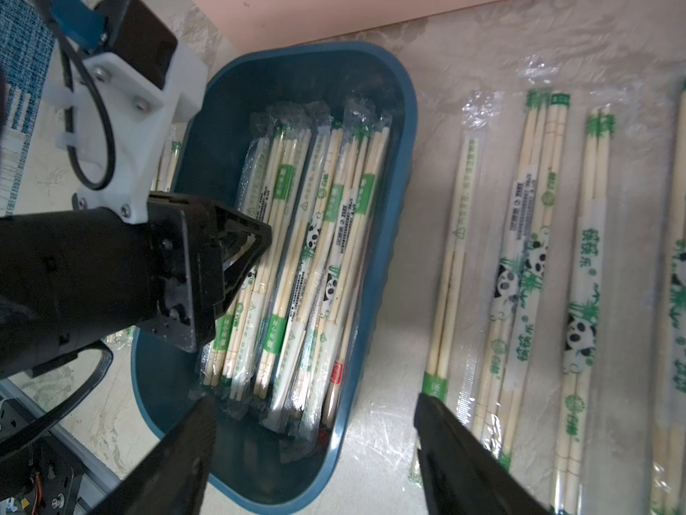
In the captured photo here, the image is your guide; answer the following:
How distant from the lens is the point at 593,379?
16.2cm

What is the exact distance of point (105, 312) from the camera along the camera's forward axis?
11.0cm

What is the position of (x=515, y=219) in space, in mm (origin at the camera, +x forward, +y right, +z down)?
(179, 99, -20)

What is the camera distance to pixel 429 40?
0.22 metres

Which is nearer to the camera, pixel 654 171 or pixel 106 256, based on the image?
pixel 106 256

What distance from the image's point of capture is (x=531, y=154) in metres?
0.18

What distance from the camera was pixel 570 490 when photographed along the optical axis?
6.22 inches

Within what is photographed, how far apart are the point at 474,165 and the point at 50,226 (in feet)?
0.71

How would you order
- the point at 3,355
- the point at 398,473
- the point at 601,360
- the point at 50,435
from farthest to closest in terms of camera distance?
the point at 50,435
the point at 398,473
the point at 601,360
the point at 3,355

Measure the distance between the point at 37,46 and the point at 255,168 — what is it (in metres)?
0.62

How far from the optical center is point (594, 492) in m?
0.16

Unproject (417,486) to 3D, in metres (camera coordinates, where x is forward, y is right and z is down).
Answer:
(0.182, 0.044, 0.130)

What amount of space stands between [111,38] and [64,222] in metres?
0.07

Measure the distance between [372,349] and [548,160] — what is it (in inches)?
5.83

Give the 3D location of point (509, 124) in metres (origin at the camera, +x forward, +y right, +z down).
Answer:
(0.190, 0.102, -0.077)

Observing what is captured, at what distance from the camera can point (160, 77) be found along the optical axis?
0.12m

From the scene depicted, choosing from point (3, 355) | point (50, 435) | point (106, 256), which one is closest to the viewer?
point (3, 355)

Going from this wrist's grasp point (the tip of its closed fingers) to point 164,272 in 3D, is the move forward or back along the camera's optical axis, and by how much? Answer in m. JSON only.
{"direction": "forward", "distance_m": 0.033}

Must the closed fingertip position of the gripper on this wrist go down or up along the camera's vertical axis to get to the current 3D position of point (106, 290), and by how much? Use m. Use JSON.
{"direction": "up", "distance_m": 0.038}

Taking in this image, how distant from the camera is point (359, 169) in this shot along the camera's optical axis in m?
0.21

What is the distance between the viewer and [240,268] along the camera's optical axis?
0.17 m

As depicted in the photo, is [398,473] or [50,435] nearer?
[398,473]

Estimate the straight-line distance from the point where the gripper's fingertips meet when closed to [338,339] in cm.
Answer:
10.2

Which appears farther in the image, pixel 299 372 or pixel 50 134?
pixel 50 134

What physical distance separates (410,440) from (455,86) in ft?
0.72

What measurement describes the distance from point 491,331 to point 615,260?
6.9 centimetres

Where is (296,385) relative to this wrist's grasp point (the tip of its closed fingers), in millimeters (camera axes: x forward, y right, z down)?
(112, -26, 36)
